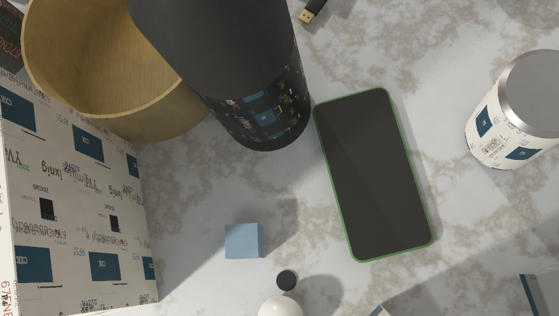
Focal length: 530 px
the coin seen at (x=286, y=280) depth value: 48 cm.
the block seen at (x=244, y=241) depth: 46 cm.
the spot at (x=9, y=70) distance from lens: 51 cm.
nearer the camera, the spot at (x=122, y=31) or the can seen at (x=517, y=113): The can seen at (x=517, y=113).
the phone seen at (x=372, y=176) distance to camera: 48 cm.
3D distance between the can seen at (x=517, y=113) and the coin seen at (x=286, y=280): 24 cm.
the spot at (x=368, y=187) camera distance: 48 cm.
